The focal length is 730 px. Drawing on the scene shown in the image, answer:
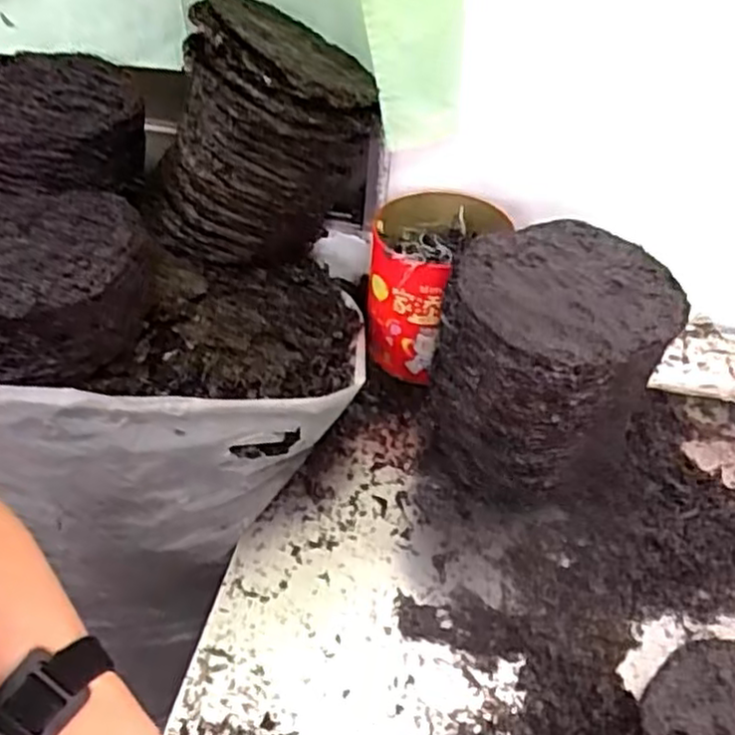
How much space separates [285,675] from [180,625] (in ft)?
0.778

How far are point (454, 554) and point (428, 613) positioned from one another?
0.245ft

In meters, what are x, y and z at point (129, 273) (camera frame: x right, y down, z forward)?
(-0.220, -0.087, 0.674)

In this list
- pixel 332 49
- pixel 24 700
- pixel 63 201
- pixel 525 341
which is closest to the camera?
pixel 24 700

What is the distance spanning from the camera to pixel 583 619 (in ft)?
2.321

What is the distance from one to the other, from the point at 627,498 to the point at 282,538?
0.383 meters

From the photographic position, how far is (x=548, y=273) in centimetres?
68.7

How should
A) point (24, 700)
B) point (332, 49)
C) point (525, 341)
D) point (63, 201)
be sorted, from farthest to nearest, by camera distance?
point (332, 49) > point (63, 201) > point (525, 341) > point (24, 700)

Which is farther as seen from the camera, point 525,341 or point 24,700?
point 525,341

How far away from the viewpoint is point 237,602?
2.329 feet

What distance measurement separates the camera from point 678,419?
899mm

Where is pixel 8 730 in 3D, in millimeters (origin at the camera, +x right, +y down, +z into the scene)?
(-168, 169, 339)

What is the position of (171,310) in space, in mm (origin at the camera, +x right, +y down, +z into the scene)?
(-210, -61, 780)

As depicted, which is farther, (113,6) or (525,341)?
(113,6)

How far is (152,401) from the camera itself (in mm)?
690

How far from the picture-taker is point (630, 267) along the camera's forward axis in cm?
69.7

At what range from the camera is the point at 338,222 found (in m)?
1.003

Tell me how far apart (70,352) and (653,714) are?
60.4 cm

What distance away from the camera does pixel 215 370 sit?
754 mm

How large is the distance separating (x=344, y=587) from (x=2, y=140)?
0.582 metres

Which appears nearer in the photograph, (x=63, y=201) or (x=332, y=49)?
(x=63, y=201)

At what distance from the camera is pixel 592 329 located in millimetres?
626

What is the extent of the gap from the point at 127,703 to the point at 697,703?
496 millimetres
